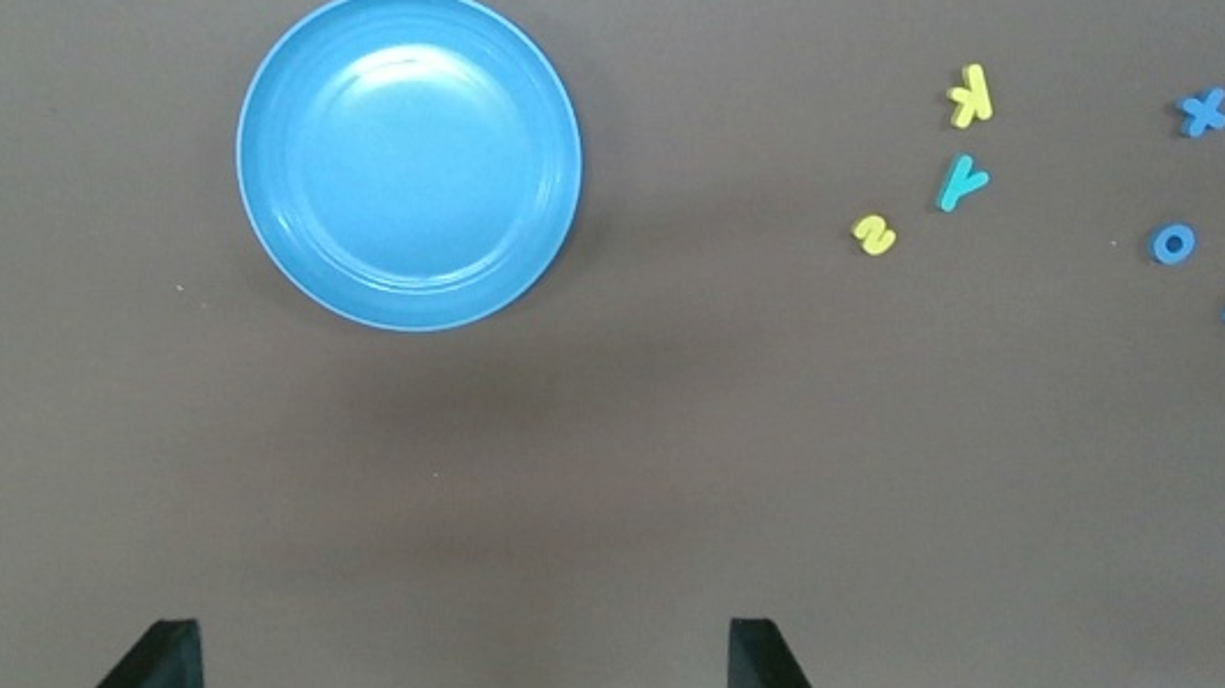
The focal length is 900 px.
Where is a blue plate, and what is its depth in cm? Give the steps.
Location: (408, 136)
Edges: (238, 158), (581, 158)
Apparent size = 581 - 238 = 343 px
True size: about 19.8 cm
Depth = focal length * true size / apparent size = 900 * 19.8 / 343 = 52.0 cm
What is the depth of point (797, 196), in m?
0.545
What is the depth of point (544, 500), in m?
0.598
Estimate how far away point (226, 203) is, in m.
0.540
